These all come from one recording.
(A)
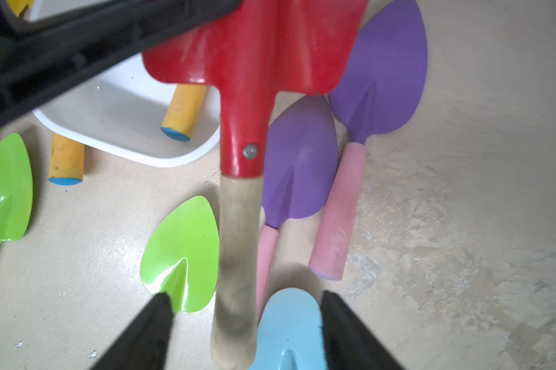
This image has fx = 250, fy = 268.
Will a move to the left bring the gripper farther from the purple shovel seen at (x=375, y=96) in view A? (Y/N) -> Y
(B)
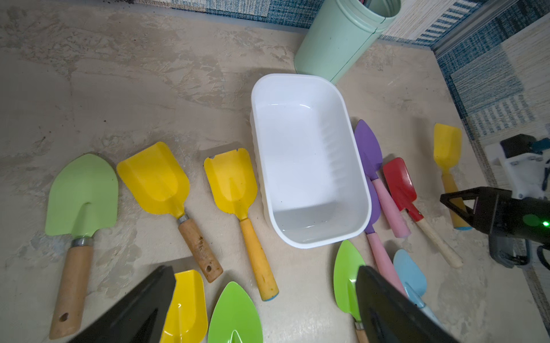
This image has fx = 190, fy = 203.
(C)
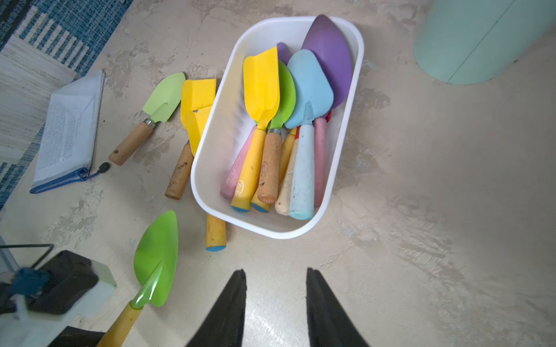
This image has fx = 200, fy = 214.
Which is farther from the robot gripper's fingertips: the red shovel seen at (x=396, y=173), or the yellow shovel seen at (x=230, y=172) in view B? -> the red shovel
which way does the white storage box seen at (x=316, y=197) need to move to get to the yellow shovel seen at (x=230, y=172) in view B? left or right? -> left
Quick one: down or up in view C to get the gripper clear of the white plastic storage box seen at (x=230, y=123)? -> down
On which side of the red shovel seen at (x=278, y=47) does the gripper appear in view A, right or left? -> left
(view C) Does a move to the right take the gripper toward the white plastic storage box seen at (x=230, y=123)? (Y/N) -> N
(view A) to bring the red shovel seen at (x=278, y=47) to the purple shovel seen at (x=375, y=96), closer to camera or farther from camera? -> farther
